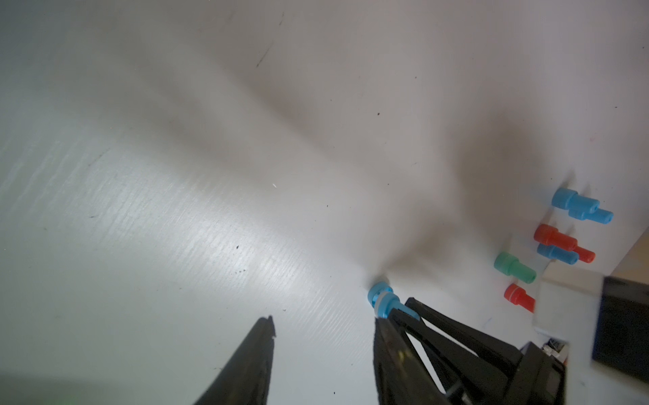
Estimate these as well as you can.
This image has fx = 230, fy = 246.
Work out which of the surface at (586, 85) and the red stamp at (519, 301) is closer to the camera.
the surface at (586, 85)
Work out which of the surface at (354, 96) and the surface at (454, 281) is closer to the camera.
the surface at (354, 96)
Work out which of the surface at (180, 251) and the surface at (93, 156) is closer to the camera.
the surface at (93, 156)
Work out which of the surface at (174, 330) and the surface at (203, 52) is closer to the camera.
the surface at (203, 52)
